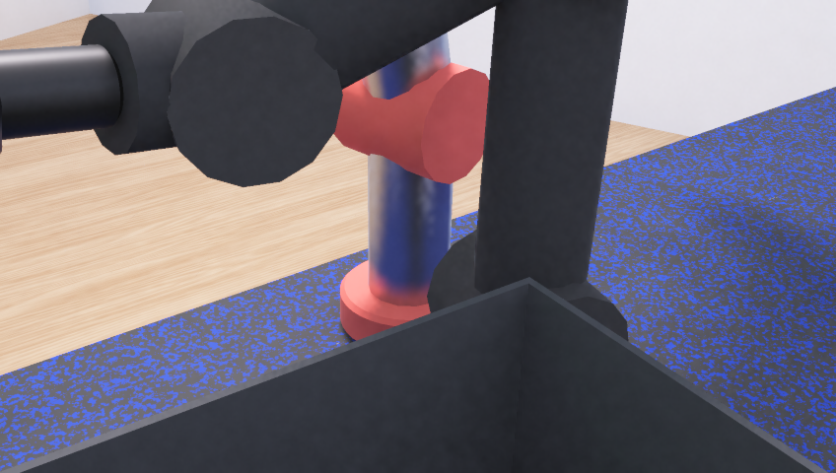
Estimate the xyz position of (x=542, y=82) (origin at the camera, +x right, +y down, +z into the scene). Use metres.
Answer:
(0.064, -0.079, 0.488)

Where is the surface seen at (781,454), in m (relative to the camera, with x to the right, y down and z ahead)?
(0.138, 0.083, 0.363)

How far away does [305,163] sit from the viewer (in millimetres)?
497

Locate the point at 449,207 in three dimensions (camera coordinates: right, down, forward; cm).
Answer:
(2.5, -2.3, 76.8)

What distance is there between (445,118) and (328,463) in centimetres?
32.9

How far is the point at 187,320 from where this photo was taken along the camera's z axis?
824 mm

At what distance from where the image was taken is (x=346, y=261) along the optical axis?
92.0 centimetres

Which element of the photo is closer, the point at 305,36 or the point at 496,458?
the point at 305,36

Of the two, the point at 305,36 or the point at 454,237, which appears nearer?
the point at 305,36

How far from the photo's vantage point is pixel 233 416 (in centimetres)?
39.0

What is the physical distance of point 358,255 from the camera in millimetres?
931

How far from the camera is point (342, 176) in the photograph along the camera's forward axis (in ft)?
8.774

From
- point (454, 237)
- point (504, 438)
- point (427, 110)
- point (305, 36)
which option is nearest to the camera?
point (305, 36)

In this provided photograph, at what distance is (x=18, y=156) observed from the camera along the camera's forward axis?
2.747 metres

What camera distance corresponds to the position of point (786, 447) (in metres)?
0.364

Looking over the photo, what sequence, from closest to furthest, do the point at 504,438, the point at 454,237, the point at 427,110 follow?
the point at 504,438
the point at 427,110
the point at 454,237

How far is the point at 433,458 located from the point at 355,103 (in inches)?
12.82

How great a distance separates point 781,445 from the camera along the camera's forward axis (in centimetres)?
36.5

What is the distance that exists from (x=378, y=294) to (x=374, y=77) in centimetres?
19.2

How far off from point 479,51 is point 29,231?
1588 millimetres

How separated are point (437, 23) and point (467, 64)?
2848 millimetres

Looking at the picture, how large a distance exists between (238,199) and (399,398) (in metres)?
2.147
